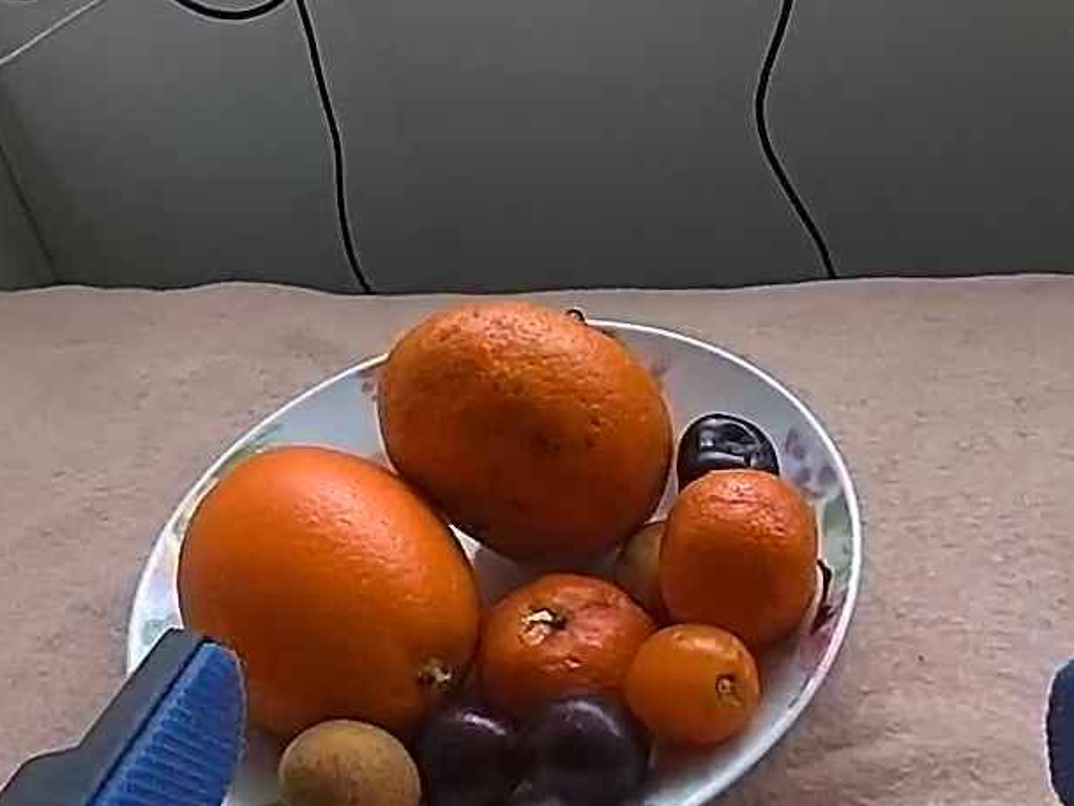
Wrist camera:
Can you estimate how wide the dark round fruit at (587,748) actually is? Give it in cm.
Approx. 2.4 cm.
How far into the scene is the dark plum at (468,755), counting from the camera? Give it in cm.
Approx. 20.7 cm.
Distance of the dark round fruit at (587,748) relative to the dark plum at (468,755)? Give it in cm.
Approx. 2.9 cm.
